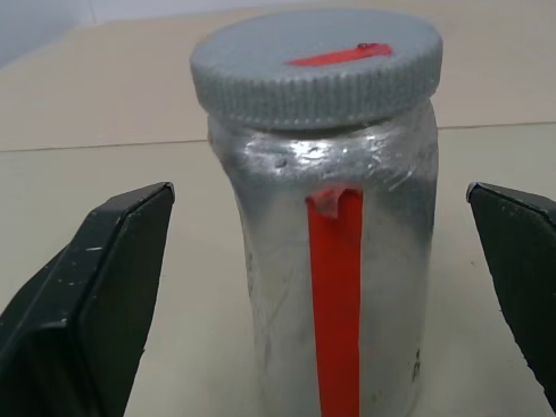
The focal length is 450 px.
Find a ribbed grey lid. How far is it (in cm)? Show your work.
Pixel: (248, 84)
Endpoints: (314, 10), (319, 127)
Size in the image = √((319 − 314)² + (127 − 10)²) = 117 px
Real size ≈ 1.9 cm
Depth = focal length × real size / size in the image = 450 × 1.9 / 117 = 7.3 cm
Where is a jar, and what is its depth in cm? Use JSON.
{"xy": [314, 97], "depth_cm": 6.6}
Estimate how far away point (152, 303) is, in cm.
8.4
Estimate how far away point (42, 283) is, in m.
0.06
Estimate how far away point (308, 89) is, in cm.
6.6
